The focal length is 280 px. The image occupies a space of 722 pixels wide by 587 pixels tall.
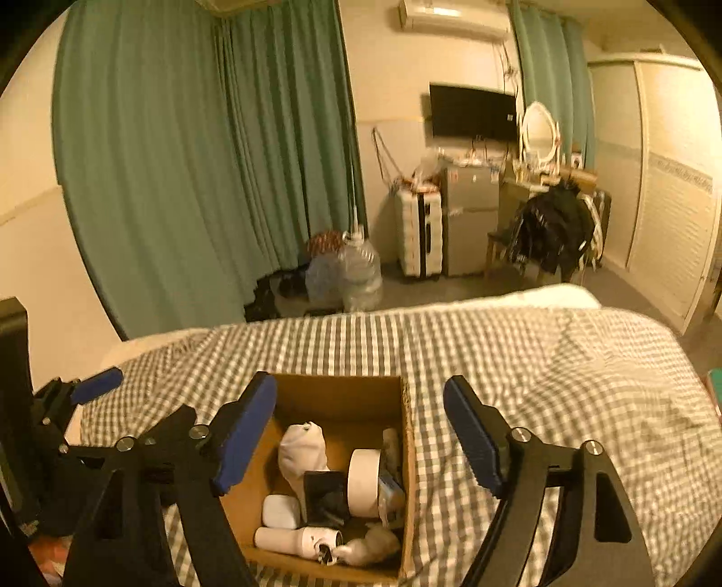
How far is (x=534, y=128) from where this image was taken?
1.610 m

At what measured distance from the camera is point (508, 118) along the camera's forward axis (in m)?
1.610

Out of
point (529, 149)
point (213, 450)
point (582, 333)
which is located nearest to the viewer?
point (213, 450)

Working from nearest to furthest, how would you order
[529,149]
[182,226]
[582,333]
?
[582,333], [182,226], [529,149]

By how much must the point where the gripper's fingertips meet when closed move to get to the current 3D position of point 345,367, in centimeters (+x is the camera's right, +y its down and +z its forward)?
(-2.6, 6.8, 31.1)

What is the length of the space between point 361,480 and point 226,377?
0.284 meters

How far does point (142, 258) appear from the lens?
845mm

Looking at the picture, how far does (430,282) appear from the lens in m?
1.940

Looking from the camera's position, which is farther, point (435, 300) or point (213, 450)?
point (435, 300)

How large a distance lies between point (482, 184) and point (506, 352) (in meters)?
1.604

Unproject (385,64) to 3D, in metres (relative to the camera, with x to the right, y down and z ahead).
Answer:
(0.181, -1.750, 1.487)

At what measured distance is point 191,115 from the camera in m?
1.100

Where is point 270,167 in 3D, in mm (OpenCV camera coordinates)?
(-700, -1044, 1902)

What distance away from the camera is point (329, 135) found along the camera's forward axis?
6.031 ft

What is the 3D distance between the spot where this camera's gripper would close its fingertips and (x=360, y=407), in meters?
0.228

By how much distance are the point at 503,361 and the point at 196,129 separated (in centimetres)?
179.8

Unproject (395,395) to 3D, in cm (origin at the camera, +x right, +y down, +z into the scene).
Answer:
(4.1, 10.9, 31.2)

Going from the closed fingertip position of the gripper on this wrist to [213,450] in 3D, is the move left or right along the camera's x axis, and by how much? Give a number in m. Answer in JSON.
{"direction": "left", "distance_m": 0.045}

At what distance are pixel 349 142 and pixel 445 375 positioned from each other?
1988 millimetres

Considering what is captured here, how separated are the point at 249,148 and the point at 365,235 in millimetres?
1180

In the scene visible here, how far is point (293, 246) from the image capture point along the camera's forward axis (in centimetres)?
228.5

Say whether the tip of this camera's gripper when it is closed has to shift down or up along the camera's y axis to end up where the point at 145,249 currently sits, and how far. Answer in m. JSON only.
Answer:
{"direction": "up", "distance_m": 0.250}

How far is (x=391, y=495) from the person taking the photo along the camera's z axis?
0.708ft

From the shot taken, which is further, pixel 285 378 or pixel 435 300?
pixel 435 300

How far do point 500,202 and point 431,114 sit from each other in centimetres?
83.2

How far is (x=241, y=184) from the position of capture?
1867 mm
